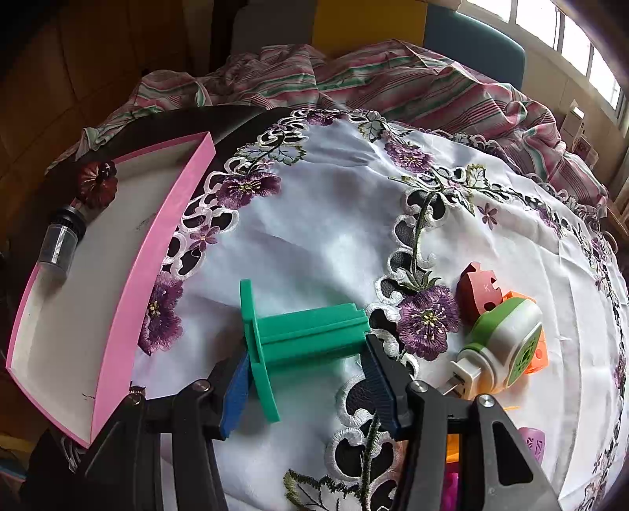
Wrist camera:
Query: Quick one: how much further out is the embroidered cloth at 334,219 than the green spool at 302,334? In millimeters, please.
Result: about 79 millimeters
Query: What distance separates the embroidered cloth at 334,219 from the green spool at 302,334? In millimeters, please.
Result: about 109 millimeters
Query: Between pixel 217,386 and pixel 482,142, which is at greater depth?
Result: pixel 482,142
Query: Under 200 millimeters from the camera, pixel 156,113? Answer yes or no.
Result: no
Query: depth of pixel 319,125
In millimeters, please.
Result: about 282 millimeters
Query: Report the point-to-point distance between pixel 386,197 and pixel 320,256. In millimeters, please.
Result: about 81 millimeters
